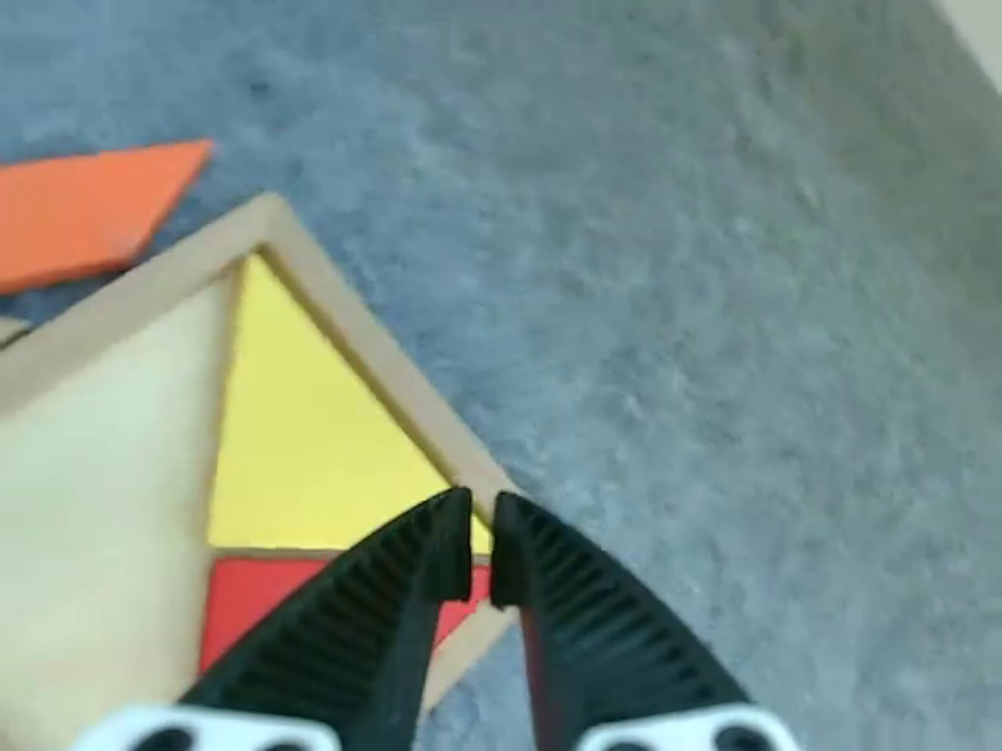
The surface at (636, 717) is 10.4 centimetres above the work surface.
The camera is 17.7 centimetres above the work surface.
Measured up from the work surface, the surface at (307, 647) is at 8.4 centimetres.
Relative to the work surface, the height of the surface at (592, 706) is 10.1 centimetres.
